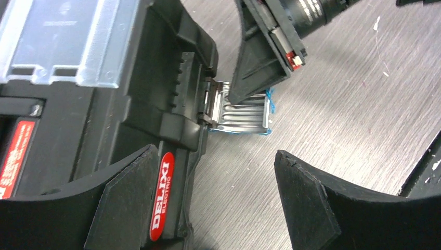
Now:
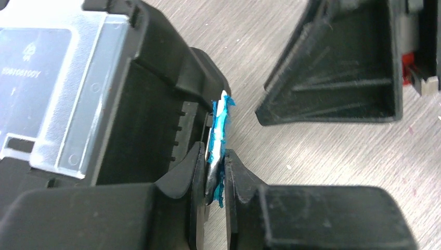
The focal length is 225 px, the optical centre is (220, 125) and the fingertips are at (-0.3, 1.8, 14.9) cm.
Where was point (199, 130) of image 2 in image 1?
[195, 74]
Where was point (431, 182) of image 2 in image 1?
[380, 122]
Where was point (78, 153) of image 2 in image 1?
[112, 71]
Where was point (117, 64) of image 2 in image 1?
[137, 10]
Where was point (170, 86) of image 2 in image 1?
[174, 34]
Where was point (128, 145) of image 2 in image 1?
[148, 66]
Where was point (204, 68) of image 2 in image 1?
[197, 26]
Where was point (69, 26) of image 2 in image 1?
out of view
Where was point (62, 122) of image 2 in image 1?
[99, 50]
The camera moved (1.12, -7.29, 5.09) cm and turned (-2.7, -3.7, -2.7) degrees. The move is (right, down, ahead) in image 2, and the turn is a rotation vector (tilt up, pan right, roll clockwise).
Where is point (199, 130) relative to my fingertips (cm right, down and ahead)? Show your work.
Same point in image 1: (195, 74)
Lens distortion: small
With the camera's turn undone = (195, 74) rotated by (2.7, 3.7, 2.7) degrees = (212, 62)
Shift in y = 62 − 130 = -68 px
Pixels from centre = 62 − 125 = -63 px
Depth = (focal length × move down − pixels from centre × move ahead) / shift = (225 × (-7.29) − (-63) × 5.09) / (-68) = (-1640.25 − (-320.67)) / (-68) = -1319.58 / (-68) = 19.4 cm
Right of the camera = (x − centre x) × depth / focal length = (199 − 220) × 19.4 / 225 = -1.8 cm
Down from the camera = (y − centre y) × depth / focal length = (130 − 125) × 19.4 / 225 = 0.4 cm
From the fingertips = (right, down, depth) − fingertips = (-1.8, 0.4, 19.4) − (-0.3, 1.8, 14.9) = (-1.5, -1.4, 4.5) cm
Between the fingers? no
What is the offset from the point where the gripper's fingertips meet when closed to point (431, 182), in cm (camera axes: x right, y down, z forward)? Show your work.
Same point in image 1: (380, 122)
Lens distortion: small
With the camera's turn undone = (380, 122) rotated by (2.7, 3.7, 2.7) degrees = (403, 119)
Shift in y = 119 − 182 = -63 px
Pixels from centre = 119 − 125 = -6 px
Depth = (focal length × move down − pixels from centre × move ahead) / shift = (225 × (-7.29) − (-6) × 5.09) / (-63) = (-1640.25 − (-30.54)) / (-63) = -1609.71 / (-63) = 25.6 cm
Right of the camera ≈ 24.3 cm
Down from the camera ≈ 6.6 cm
From the fingertips = (right, down, depth) − fingertips = (24.3, 6.6, 25.6) − (-0.3, 1.8, 14.9) = (24.6, 4.8, 10.7) cm
Between the fingers? no
